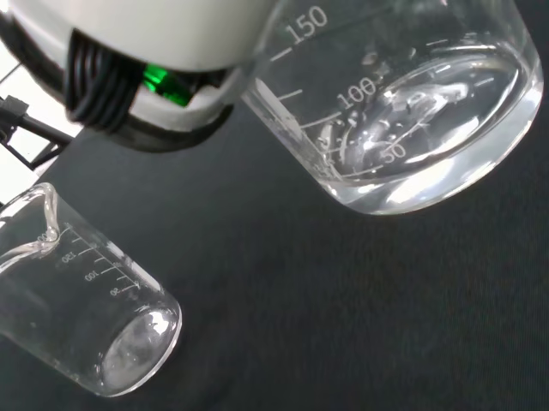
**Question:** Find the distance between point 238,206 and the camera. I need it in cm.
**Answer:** Roughly 33.7 centimetres from the viewpoint.

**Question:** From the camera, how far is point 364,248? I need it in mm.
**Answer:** Depth: 244 millimetres.

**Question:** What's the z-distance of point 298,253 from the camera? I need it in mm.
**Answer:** About 269 millimetres from the camera.

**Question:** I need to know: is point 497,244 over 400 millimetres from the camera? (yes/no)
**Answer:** no

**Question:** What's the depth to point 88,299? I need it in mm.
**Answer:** Maybe 245 millimetres.

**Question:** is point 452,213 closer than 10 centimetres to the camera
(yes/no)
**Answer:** no

